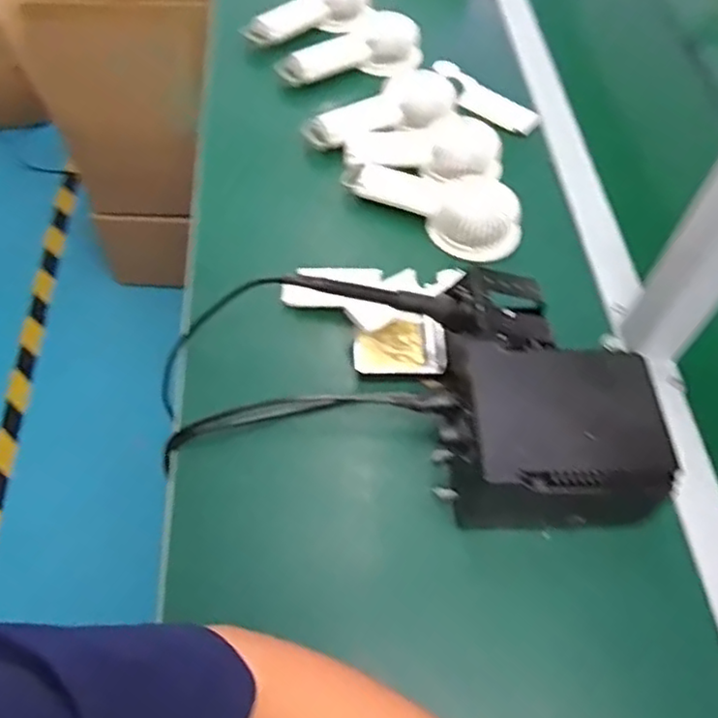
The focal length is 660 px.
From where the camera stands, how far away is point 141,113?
1311 mm

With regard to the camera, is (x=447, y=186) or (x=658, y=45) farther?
(x=658, y=45)

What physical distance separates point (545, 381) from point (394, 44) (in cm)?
53.3

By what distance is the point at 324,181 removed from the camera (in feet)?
2.339

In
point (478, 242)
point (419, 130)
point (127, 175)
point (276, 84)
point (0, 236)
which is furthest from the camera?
point (0, 236)

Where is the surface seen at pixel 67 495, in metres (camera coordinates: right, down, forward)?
(-0.585, 0.275, 1.317)

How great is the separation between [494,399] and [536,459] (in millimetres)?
51

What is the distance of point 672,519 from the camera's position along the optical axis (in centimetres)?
49.1

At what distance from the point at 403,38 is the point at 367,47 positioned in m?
0.051

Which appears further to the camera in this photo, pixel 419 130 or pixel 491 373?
pixel 419 130

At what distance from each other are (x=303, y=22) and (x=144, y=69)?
0.542m

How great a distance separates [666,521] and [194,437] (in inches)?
14.54

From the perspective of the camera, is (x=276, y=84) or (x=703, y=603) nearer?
(x=703, y=603)

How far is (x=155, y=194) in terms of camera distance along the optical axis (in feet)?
4.726

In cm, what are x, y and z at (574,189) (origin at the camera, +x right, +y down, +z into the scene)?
(23.6, -18.6, 72.0)

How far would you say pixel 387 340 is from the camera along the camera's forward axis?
1.908ft

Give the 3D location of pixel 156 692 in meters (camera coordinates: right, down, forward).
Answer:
(-0.093, 0.153, 0.302)

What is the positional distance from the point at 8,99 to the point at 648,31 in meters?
1.492

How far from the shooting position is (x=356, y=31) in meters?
0.795

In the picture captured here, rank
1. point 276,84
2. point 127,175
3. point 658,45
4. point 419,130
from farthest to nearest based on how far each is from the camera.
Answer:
1. point 127,175
2. point 658,45
3. point 276,84
4. point 419,130

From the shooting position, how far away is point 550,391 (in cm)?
46.6

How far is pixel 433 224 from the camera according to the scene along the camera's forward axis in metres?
0.665

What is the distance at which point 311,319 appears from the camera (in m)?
0.620
